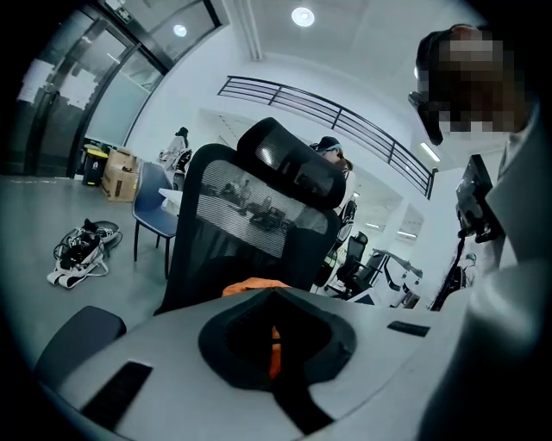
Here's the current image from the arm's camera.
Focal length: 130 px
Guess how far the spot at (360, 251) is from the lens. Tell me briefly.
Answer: Looks like 2.0 m.
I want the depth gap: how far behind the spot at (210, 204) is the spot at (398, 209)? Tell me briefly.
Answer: By about 2.0 m.
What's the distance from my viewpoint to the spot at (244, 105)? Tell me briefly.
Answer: Close to 2.3 m.
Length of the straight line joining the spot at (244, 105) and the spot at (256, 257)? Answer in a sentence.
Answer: The distance is about 3.4 m.
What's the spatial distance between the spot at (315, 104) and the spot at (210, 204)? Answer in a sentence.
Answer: The distance is about 3.4 m.
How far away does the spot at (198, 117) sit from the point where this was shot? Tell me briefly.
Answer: Depth: 2.6 m.
